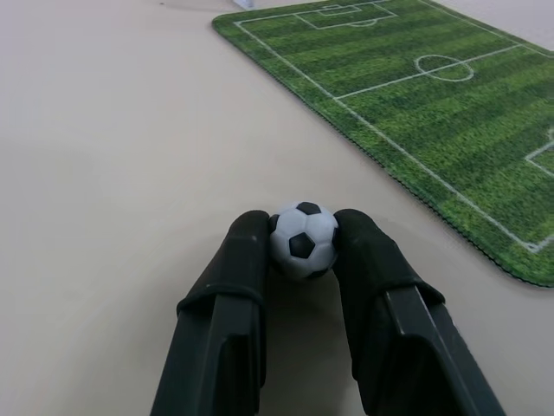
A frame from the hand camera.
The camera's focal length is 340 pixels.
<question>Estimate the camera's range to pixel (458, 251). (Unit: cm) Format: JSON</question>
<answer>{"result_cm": 10.4}</answer>
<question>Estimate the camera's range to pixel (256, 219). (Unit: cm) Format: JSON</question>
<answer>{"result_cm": 8.5}</answer>
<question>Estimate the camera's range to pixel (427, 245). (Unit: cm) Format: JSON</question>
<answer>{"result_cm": 10.4}</answer>
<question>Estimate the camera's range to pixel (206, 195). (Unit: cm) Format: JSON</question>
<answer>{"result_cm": 11.4}</answer>
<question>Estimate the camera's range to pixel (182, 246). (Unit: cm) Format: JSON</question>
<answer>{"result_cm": 10.0}</answer>
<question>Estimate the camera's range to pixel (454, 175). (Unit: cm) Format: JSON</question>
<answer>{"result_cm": 12.6}</answer>
